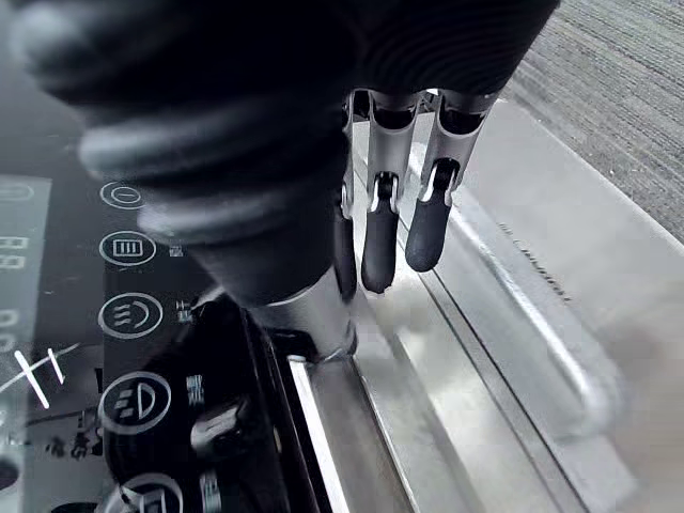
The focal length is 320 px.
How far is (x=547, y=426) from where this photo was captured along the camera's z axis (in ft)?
0.362

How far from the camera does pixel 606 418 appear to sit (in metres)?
0.108

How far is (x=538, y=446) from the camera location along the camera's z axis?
0.359ft

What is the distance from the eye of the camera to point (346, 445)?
96 millimetres

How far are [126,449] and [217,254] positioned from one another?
0.046 meters

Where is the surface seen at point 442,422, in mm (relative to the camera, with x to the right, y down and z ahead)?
(37, 52, 110)

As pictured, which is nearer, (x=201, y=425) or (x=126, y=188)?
(x=201, y=425)

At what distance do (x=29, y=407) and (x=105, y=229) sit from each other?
2.05 inches

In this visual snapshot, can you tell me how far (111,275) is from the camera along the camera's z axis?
0.089 m

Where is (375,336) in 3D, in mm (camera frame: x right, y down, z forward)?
(17, 26, 127)

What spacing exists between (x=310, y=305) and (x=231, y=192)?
1.32 inches

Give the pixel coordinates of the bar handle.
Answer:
[556,332]

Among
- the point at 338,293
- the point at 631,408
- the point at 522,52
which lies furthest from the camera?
the point at 631,408

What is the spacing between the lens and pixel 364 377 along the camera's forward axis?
0.372ft

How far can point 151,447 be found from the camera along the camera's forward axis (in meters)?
0.067

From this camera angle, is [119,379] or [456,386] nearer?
[119,379]

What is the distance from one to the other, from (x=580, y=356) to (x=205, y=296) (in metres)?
0.131

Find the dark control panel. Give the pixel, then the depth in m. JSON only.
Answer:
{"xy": [129, 322], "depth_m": 0.083}

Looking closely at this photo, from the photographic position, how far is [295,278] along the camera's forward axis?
0.068 meters
